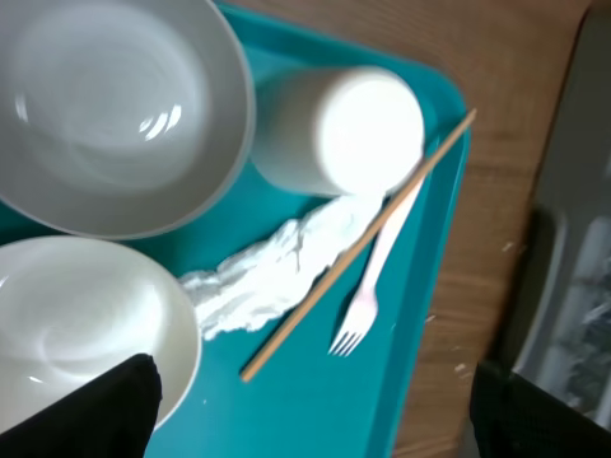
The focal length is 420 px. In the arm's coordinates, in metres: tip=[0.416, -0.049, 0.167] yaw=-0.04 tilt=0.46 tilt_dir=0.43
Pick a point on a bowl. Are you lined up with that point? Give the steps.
Bowl: at (91, 90)
Going straight down, the gripper lands at: (200, 220)
Error right in the picture ≈ -0.050 m
Error up in the picture ≈ 0.071 m
Picture right, in the arm's axes = (cos(yaw), sin(yaw)) = (cos(-0.04), sin(-0.04)) = (0.999, -0.040)
Picture up, in the arm's axes = (-sin(yaw), cos(yaw)) = (0.040, 0.999)
Move = error right × picture right + error up × picture up = -0.050 × (0.999, -0.040) + 0.071 × (0.040, 0.999) = (-0.047, 0.073) m
Target = tip + move = (0.416, -0.049) + (-0.047, 0.073) = (0.369, 0.024) m
Distance to move = √((-0.047)² + 0.073²) = 0.087 m
Lined up (within 0.02 m)? 0.087 ≥ 0.02, so no
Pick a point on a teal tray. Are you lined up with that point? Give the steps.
Teal tray: at (317, 407)
Going straight down, the gripper lands at: (200, 220)
Error right in the picture ≈ 0.078 m
Error up in the picture ≈ -0.154 m
Picture right, in the arm's axes = (cos(yaw), sin(yaw)) = (cos(-0.04), sin(-0.04)) = (0.999, -0.040)
Picture up, in the arm's axes = (-sin(yaw), cos(yaw)) = (0.040, 0.999)
Move = error right × picture right + error up × picture up = 0.078 × (0.999, -0.040) + (-0.154) × (0.040, 0.999) = (0.072, -0.157) m
Target = tip + move = (0.416, -0.049) + (0.072, -0.157) = (0.488, -0.206) m
Distance to move = √(0.072² + (-0.157)²) = 0.173 m
Lined up (within 0.02 m)? 0.173 ≥ 0.02, so no
